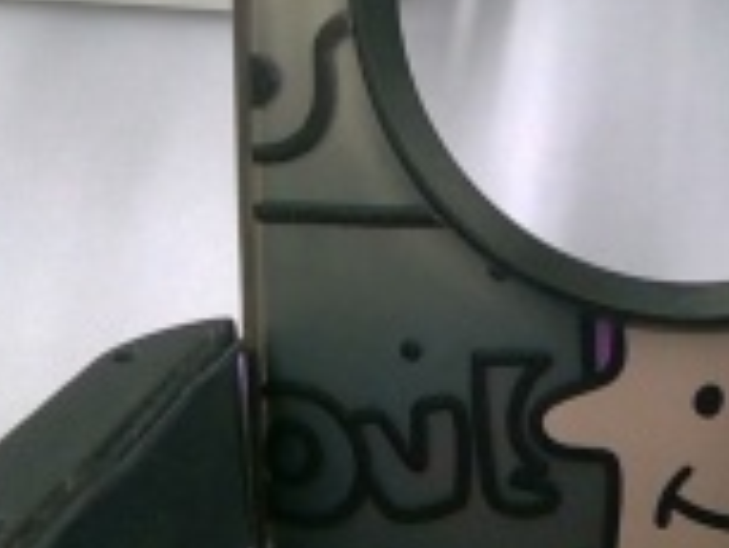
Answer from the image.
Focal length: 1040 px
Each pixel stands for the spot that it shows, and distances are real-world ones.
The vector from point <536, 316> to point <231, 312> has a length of 5.1 in.
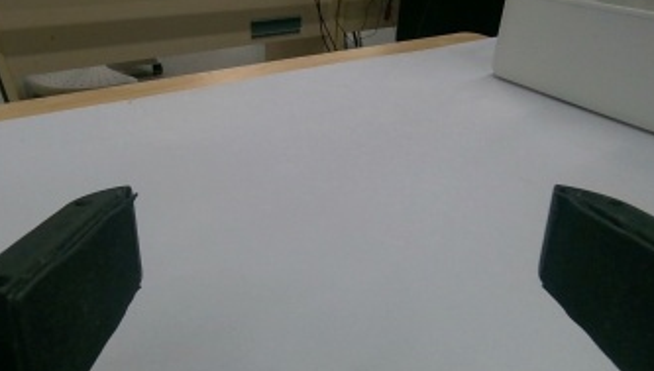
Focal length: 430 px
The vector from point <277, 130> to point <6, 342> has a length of 12.0 in.
